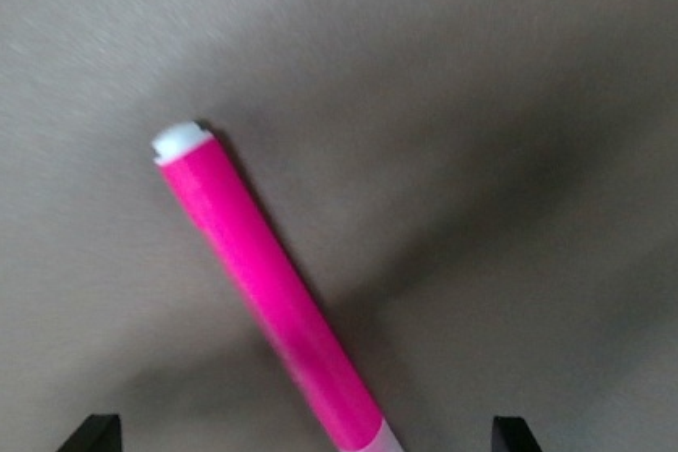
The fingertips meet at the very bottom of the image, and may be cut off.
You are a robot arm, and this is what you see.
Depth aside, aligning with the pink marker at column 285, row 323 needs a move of 0.5 centimetres to the left and 3.0 centimetres up.
